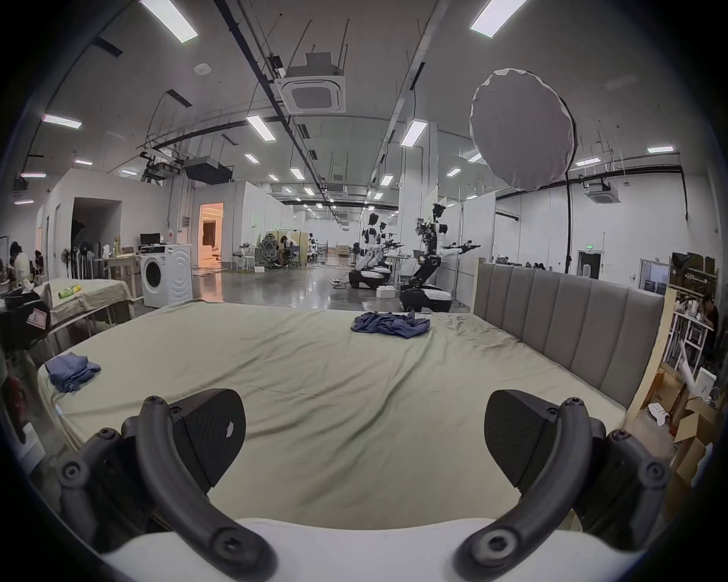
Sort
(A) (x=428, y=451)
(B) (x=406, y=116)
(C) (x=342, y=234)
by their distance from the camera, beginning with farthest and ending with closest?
(C) (x=342, y=234)
(B) (x=406, y=116)
(A) (x=428, y=451)

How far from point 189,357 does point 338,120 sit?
24.760 feet

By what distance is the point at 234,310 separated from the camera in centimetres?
103.7

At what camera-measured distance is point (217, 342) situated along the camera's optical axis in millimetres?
658

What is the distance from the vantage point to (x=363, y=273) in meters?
4.349

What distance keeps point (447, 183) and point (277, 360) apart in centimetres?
874.1

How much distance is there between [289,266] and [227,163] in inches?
179.37

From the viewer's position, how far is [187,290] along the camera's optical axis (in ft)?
7.956

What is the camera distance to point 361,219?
7514mm

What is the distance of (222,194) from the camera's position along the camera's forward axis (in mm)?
5882

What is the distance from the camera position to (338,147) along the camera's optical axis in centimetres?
674.6

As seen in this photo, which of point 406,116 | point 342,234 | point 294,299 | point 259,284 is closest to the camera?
point 294,299

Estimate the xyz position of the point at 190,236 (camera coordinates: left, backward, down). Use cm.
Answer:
(615.1, -590.4, -196.3)

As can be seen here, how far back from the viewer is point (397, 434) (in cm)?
36.8

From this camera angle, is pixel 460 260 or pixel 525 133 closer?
pixel 525 133

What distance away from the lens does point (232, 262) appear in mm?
6191

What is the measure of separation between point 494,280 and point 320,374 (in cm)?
104.3

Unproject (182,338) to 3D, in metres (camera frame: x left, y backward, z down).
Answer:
(0.698, -0.631, 0.181)

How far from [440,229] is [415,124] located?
2.594 metres

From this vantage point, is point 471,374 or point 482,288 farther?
point 482,288

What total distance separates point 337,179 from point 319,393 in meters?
8.944

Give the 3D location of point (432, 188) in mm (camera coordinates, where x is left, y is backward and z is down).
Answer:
(-2085, -5868, -3136)

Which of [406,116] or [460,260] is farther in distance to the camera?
[406,116]
